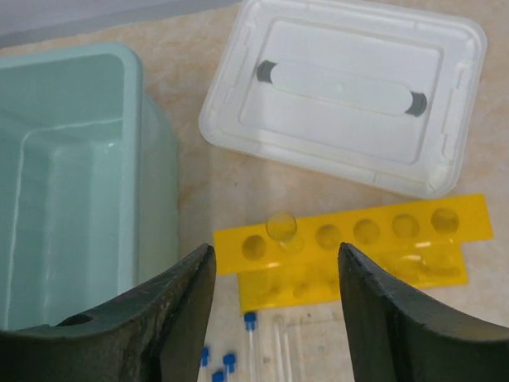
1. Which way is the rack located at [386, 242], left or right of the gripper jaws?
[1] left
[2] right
2
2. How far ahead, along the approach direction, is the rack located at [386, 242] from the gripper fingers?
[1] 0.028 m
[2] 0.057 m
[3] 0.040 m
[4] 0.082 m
4
